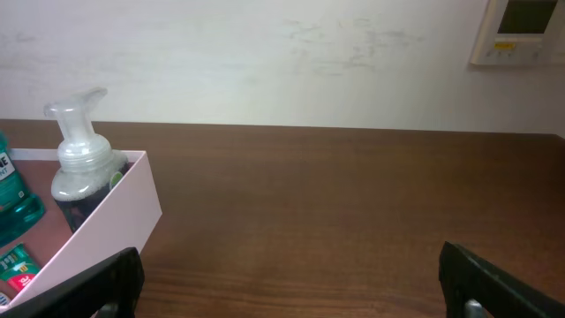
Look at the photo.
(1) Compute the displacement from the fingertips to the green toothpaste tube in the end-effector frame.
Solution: left 0.251m, down 0.140m, forward 0.131m
